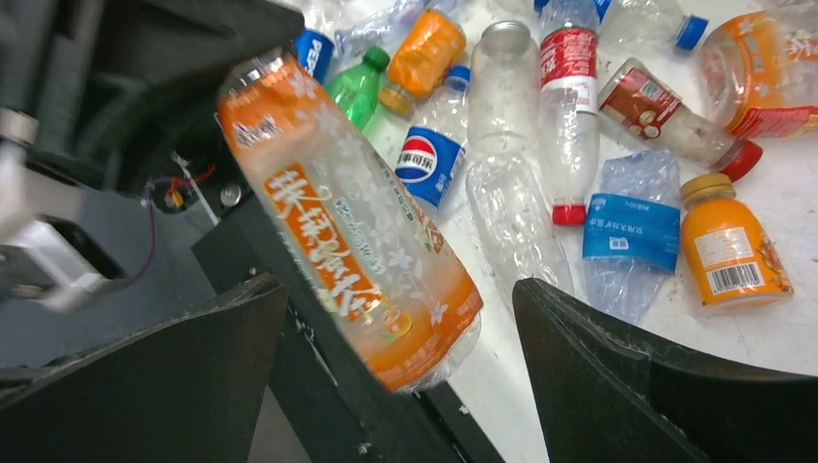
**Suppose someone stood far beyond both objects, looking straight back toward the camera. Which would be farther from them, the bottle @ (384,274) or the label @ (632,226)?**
the bottle

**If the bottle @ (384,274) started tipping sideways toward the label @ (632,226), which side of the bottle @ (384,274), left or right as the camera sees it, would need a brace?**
right

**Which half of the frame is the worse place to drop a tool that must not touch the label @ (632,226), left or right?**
right

